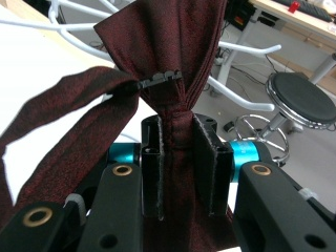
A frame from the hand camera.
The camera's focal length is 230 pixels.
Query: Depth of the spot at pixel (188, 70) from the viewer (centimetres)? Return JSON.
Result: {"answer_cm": 11}
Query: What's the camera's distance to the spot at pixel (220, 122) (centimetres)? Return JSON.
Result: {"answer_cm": 157}
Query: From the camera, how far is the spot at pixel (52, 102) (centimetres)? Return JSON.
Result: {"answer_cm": 10}
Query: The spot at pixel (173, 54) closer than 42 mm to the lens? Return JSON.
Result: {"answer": false}
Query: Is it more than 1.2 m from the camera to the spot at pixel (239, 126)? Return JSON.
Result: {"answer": true}
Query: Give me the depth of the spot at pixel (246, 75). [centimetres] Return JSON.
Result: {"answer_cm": 209}
